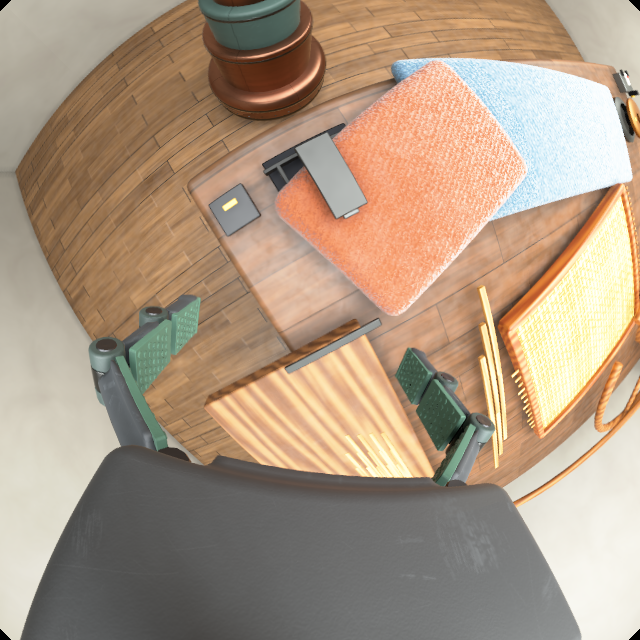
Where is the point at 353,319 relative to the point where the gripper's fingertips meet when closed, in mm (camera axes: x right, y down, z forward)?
(82, -14, 402)

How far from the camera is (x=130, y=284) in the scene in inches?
47.66

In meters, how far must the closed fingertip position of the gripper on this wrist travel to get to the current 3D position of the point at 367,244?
0.334

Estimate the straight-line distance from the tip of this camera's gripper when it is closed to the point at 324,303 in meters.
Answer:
0.397

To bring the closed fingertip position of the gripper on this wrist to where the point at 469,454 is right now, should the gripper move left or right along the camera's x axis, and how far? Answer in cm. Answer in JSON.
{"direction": "right", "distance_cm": 7.2}

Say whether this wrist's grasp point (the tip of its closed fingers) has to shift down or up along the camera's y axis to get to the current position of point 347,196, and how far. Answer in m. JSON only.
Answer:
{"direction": "up", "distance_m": 0.211}

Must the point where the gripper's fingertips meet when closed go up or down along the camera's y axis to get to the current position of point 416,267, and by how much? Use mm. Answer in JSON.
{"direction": "up", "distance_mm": 112}

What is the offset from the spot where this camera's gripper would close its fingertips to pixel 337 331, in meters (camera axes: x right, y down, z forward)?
(0.047, 0.011, 0.393)

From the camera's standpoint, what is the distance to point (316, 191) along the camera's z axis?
41.7cm

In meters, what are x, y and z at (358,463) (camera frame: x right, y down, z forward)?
(0.110, 0.409, 0.685)

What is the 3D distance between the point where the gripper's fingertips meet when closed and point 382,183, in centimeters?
37.2

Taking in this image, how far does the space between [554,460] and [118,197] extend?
3433 mm

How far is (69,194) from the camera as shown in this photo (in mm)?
967

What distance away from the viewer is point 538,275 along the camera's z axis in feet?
1.874

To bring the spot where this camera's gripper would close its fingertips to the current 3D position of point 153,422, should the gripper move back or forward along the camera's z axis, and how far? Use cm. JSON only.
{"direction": "back", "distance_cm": 10.8}

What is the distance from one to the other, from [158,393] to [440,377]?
70.27 inches

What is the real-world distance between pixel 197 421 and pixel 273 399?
130.2 centimetres

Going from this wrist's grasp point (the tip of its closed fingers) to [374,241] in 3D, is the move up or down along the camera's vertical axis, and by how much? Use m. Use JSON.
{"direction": "up", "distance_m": 0.152}

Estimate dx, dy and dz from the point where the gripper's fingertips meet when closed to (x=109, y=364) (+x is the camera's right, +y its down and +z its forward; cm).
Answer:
(-6.8, 0.4, -9.3)

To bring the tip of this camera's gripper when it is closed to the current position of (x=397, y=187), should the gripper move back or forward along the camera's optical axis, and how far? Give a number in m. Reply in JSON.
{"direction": "forward", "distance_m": 0.251}
